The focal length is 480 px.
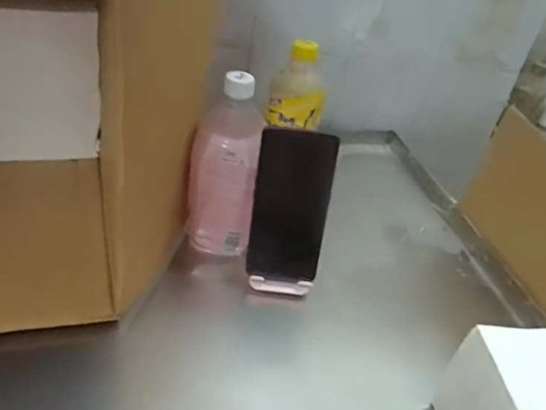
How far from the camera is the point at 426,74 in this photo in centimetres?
78.5

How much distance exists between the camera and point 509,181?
57.4cm

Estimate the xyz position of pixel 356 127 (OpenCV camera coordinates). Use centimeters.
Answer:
(13.9, -13.1, 81.9)

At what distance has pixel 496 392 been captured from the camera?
1.142ft

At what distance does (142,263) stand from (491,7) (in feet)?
2.071

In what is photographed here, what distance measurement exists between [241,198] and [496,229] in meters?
0.310

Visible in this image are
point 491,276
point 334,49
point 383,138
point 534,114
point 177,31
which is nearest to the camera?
point 177,31

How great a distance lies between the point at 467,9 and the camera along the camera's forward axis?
0.729 metres

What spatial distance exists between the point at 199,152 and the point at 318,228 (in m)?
0.145

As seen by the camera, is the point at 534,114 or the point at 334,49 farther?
the point at 534,114

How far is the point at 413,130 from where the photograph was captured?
32.83 inches

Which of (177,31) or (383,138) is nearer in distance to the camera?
(177,31)

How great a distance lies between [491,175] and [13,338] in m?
0.555

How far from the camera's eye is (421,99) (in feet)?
2.653

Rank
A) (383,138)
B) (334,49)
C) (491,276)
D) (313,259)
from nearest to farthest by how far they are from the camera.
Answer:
1. (313,259)
2. (491,276)
3. (334,49)
4. (383,138)

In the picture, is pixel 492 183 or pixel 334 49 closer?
pixel 492 183

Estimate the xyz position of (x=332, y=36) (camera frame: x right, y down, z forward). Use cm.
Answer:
(8.8, -25.2, 72.6)

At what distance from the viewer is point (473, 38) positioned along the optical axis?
761mm

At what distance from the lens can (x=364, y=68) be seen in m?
0.768

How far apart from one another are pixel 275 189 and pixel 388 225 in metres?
0.226

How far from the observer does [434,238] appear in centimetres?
64.5

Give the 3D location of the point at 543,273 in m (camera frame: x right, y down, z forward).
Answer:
(0.280, 0.071, 0.520)

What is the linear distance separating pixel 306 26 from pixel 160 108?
1.176 feet
